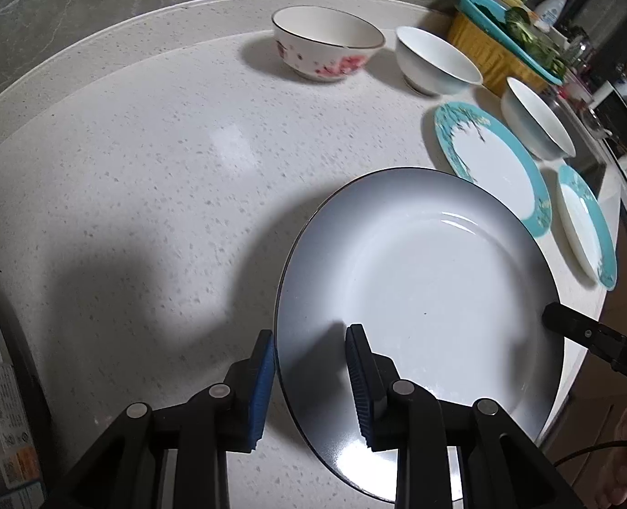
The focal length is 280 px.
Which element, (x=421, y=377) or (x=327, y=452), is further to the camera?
(x=421, y=377)

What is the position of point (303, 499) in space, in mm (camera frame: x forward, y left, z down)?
(126, 5, 157)

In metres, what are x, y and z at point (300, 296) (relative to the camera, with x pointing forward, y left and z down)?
(0.143, 0.007, 0.022)

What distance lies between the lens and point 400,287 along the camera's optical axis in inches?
6.92

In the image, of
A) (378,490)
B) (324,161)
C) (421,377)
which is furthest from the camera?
(324,161)

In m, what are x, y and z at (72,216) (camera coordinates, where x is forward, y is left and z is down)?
(0.163, 0.199, -0.034)

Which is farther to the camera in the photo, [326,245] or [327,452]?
[326,245]

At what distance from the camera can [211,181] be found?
0.203 m

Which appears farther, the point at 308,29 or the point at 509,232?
the point at 308,29

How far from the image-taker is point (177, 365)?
148mm

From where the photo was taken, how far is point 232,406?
0.229 feet

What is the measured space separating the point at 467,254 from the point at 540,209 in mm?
230

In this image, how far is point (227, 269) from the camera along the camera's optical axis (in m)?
0.180

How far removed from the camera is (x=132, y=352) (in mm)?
144

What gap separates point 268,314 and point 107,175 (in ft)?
0.609

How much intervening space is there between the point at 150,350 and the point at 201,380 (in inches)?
1.53

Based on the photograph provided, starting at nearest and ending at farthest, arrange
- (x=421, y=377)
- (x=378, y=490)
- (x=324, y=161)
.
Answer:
(x=378, y=490) < (x=421, y=377) < (x=324, y=161)

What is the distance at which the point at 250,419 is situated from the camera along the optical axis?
67 mm

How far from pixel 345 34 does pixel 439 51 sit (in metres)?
0.156

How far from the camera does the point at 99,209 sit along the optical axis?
172mm

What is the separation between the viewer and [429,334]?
172 mm

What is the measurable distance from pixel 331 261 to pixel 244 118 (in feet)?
0.569

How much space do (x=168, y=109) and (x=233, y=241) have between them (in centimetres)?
17.1
